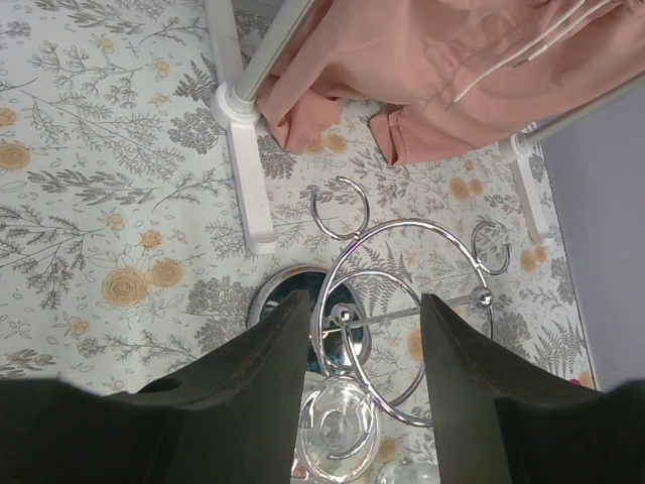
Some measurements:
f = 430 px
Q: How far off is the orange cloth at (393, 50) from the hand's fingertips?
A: Measured from the fingertips, the orange cloth at (393, 50) is 34.7 cm away.
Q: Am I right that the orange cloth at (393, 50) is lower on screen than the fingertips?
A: No.
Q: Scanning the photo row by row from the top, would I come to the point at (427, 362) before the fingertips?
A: No.
